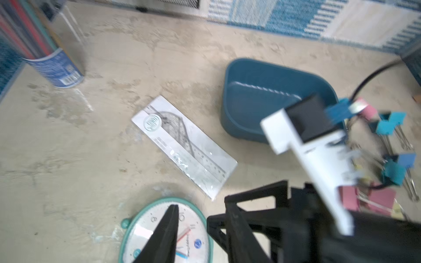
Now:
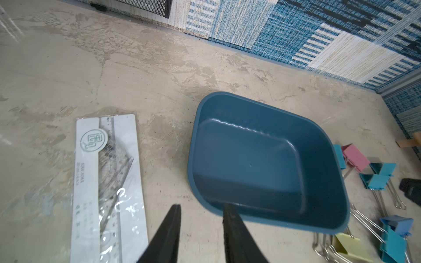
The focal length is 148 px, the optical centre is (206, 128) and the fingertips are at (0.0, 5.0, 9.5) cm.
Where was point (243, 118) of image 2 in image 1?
[259, 80]
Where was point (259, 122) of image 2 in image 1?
[273, 81]
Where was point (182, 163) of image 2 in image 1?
[216, 112]
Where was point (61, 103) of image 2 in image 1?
[133, 77]
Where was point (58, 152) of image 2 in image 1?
[137, 106]
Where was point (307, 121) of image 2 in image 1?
[313, 76]
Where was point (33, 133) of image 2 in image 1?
[121, 96]
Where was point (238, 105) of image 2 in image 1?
[255, 68]
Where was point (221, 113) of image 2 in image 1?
[242, 77]
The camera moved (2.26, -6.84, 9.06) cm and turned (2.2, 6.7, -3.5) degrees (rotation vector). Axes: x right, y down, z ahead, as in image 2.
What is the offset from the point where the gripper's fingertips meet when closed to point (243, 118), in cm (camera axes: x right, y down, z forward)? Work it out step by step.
In image 1: (259, 80)
Lens distortion: small, but non-square pixels can throw off triangulation
Depth ≈ 27.6 cm
Right of the camera ≈ 6.9 cm
Down from the camera ≈ -1.7 cm
Offset = (right, down, depth) - fingertips = (6.9, -1.7, 27.6) - (0.0, 5.0, 9.5) = (6.9, -6.7, 18.1) cm
If I closed now, would that point be between the fingertips? no
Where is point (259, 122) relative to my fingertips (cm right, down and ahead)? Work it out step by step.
In image 1: (273, 81)
Lens distortion: small, but non-square pixels can throw off triangulation
Depth ≈ 28.1 cm
Right of the camera = (x - centre x) × depth / focal length = (259 - 206) × 28.1 / 148 = 10.1 cm
Down from the camera = (y - centre y) × depth / focal length = (122 - 128) × 28.1 / 148 = -1.1 cm
Offset = (right, down, depth) - fingertips = (10.1, -1.1, 28.1) - (0.0, 5.0, 9.5) = (10.1, -6.1, 18.6) cm
If I closed now, would that point be between the fingertips? no
